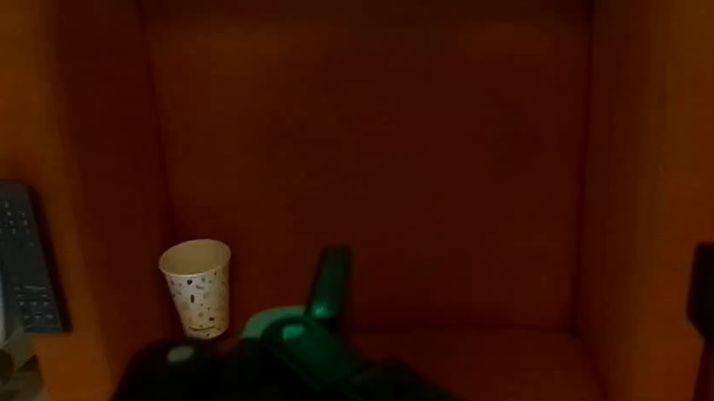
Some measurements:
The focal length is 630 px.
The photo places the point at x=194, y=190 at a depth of 84.3 centimetres.
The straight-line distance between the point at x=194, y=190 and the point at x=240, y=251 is 10.1 centimetres.
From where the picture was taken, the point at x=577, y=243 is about 81.9 centimetres away.
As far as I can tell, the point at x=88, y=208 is 66.9 centimetres from the camera.
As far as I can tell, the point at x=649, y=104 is 57.6 centimetres from the camera.
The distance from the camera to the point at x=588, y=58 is 74.1 centimetres.
